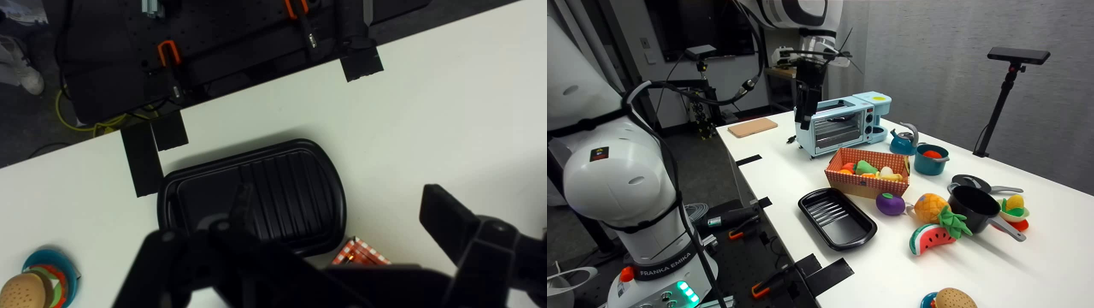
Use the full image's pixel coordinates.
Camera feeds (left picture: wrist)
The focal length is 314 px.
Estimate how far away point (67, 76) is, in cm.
55.0
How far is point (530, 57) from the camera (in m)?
0.407
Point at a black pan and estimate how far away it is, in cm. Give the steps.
Position in the image: (290, 201)
Edges: (171, 172), (345, 205)
Apparent size = sqrt((345 - 171)^2 + (205 - 172)^2) = 177 px
Real size ≈ 25.0 cm
Distance = focal length * real size / apparent size = 314 * 25.0 / 177 = 44.4 cm
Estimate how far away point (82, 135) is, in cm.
157.9
